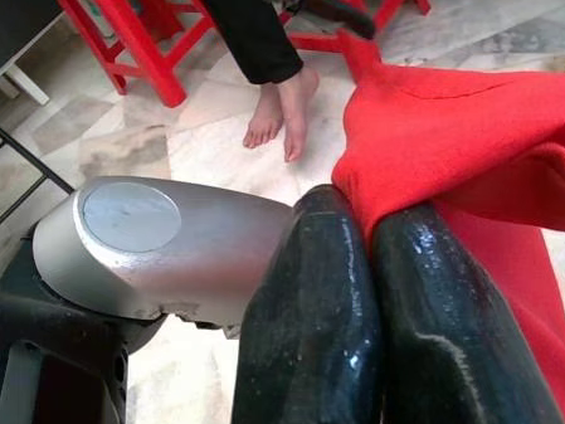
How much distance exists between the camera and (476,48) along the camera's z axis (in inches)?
45.18

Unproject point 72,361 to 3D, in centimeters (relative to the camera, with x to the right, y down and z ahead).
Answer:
(-9.5, 6.8, 23.5)

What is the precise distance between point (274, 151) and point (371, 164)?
46.87 inches

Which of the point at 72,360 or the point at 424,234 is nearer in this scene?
the point at 424,234

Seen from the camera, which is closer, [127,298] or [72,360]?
[72,360]

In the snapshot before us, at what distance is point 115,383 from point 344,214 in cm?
22.8

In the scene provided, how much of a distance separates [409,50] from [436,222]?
4.180 ft

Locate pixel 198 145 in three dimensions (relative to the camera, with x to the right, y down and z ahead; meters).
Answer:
(-0.230, -0.183, 1.420)

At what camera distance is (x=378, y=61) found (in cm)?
118.9

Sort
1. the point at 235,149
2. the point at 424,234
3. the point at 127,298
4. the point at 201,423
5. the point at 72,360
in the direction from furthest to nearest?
1. the point at 235,149
2. the point at 201,423
3. the point at 127,298
4. the point at 72,360
5. the point at 424,234

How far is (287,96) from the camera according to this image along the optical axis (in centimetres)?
115.7

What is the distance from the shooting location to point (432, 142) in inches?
2.96

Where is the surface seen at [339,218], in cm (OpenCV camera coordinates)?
(0.7, 0.1, 6.6)

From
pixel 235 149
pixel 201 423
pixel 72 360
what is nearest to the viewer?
pixel 72 360

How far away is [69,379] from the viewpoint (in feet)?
0.745

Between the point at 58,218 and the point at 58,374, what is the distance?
9.8 centimetres

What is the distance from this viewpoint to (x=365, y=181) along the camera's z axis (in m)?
0.074

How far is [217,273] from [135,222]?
55 mm

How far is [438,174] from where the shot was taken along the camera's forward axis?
0.071m

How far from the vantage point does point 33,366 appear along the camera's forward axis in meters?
0.216

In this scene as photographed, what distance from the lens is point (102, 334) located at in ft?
0.870

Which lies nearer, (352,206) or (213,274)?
(352,206)

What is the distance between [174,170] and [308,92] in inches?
17.77
